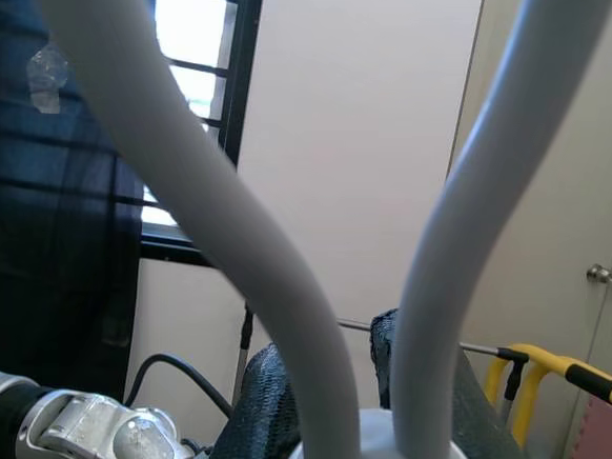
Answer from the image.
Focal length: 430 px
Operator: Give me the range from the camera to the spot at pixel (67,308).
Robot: 41.4 in
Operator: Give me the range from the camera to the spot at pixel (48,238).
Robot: 40.1 in
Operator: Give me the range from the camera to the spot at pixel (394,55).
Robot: 41.2 in
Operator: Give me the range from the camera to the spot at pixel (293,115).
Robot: 41.0 in
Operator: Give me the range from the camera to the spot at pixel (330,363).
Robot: 2.4 in
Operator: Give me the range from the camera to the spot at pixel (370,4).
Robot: 40.2 in
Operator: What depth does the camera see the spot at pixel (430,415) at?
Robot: 2.5 in
